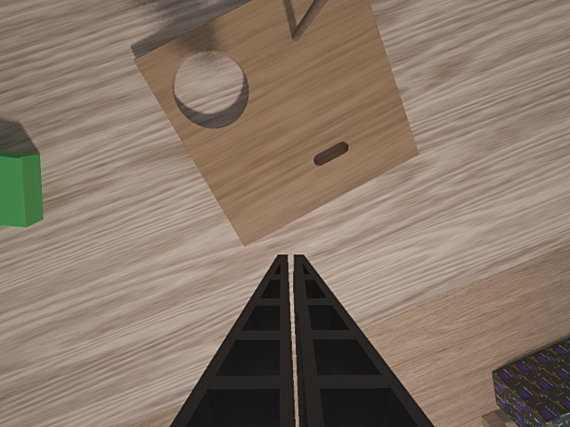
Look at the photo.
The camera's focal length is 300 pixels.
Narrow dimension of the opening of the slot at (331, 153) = 0.008 m
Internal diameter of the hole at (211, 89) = 0.045 m
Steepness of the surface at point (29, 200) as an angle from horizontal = 90°
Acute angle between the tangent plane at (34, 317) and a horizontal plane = 0°
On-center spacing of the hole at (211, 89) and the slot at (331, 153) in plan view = 0.085 m
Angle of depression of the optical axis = 71°
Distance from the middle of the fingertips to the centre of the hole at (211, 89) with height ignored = 0.084 m
